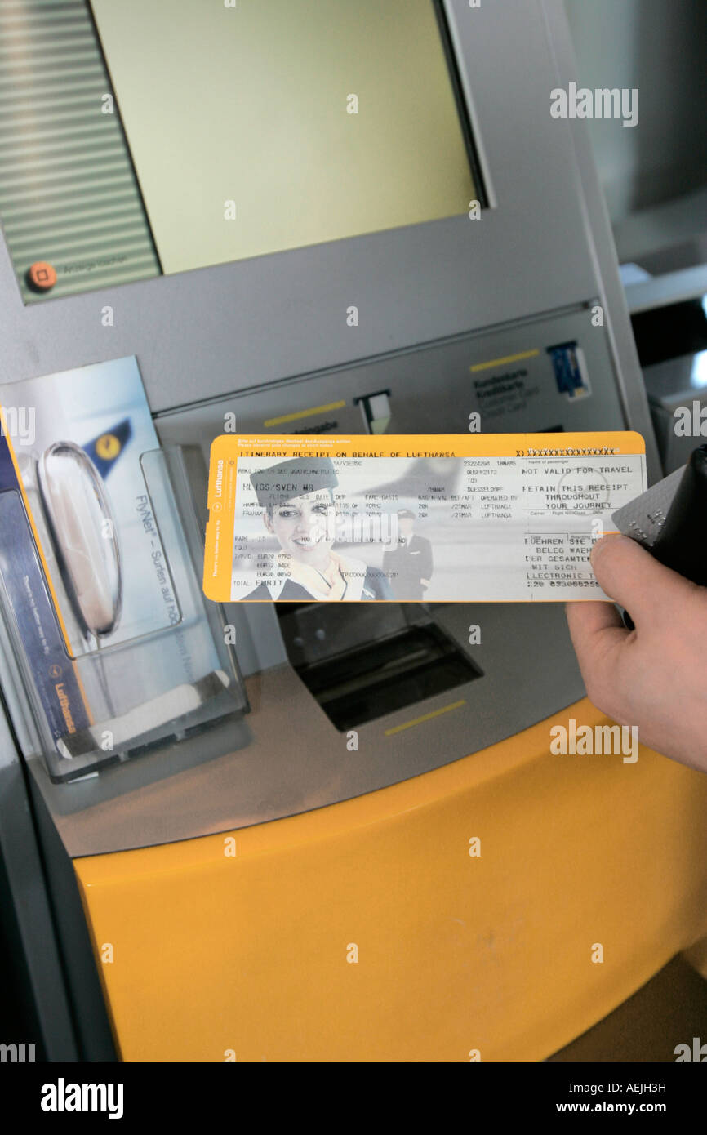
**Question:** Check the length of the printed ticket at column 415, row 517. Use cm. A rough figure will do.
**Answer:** 20 cm.

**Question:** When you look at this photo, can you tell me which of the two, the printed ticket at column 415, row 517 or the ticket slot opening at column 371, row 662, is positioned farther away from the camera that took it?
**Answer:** The ticket slot opening.

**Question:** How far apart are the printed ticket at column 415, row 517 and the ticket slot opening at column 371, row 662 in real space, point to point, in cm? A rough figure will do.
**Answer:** 15 cm.

